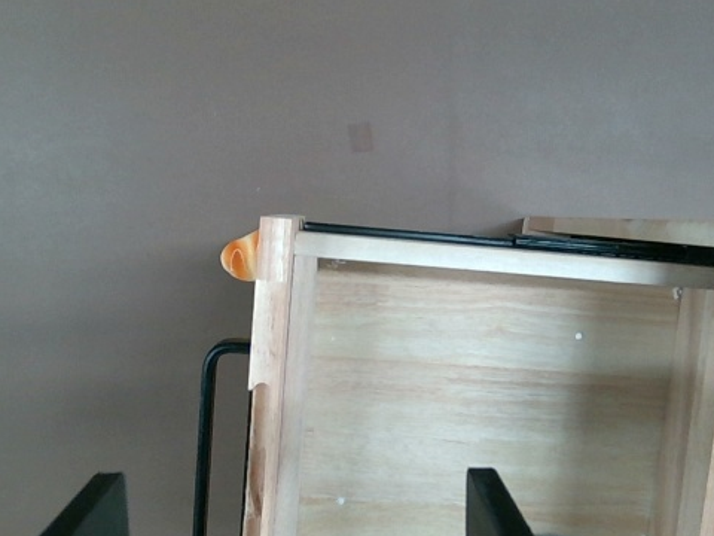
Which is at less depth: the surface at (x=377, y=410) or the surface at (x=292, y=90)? the surface at (x=377, y=410)
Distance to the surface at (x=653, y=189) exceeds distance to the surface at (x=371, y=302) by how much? 0.271 meters
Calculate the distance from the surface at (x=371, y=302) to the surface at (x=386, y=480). 0.114 meters
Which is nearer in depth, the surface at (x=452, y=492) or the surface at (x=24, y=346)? the surface at (x=452, y=492)
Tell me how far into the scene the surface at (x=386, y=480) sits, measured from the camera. 0.365 meters
